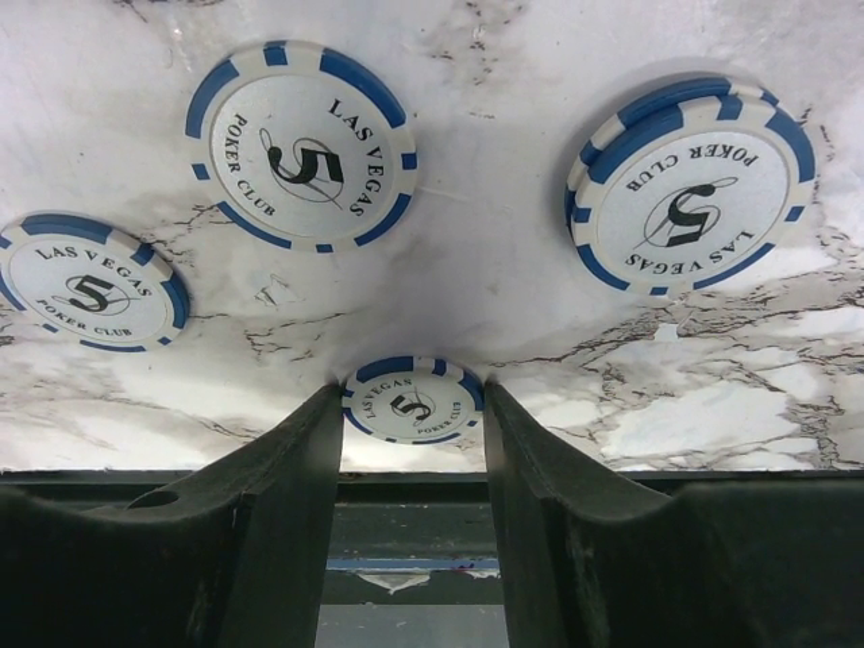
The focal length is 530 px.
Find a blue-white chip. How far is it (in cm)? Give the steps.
Position in the image: (304, 151)
Edges: (219, 63), (386, 230)
Size in the image = √((386 - 219)² + (230 - 63)²) = 236 px
Physical size ≈ 4.0 cm
Distance from the camera = focal length × physical size / size in the image = 530 × 4.0 / 236 = 9.0 cm
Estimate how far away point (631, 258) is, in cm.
10.1
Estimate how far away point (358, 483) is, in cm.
20.1
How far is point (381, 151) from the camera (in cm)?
9.4
